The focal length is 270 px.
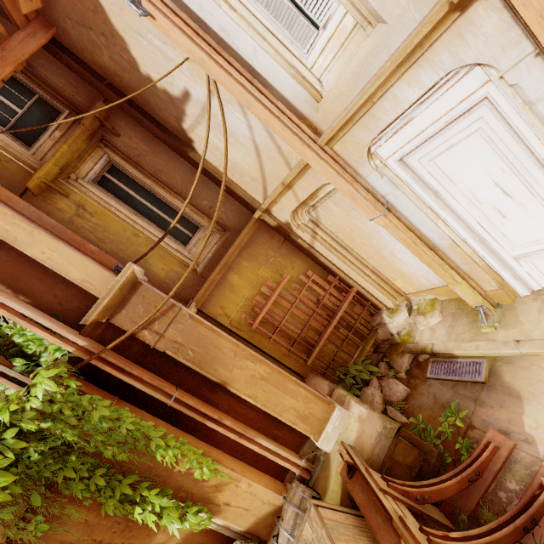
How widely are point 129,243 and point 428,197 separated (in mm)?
5704

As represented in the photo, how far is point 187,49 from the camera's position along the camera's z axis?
11.9 feet

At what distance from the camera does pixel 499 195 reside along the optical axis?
12.7 feet

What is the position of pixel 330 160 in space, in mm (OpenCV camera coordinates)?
(875, -1681, 4090)

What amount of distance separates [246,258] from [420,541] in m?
5.06

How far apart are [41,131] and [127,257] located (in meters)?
3.16

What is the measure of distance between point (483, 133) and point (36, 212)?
6082mm

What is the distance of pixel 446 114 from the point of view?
10.8 ft

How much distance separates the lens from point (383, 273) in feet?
21.5

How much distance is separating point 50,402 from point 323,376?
211 inches

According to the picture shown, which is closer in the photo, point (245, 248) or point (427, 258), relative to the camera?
point (427, 258)

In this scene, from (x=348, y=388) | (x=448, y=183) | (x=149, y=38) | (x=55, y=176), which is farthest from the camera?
(x=348, y=388)

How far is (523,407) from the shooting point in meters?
4.07

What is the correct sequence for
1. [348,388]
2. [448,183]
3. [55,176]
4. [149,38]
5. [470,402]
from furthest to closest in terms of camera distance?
[348,388]
[55,176]
[470,402]
[149,38]
[448,183]

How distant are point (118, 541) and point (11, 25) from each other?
9088mm

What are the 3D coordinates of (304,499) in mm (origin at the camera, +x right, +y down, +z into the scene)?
(494, 3435, 4109)

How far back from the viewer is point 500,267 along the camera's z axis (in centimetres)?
463

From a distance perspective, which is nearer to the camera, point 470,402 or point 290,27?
point 290,27

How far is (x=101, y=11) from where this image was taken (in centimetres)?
432

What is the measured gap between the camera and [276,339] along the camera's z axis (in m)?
6.25

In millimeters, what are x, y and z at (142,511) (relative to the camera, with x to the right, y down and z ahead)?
(-1707, 3151, 3582)

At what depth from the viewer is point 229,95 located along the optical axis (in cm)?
449

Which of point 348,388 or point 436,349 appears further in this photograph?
point 348,388
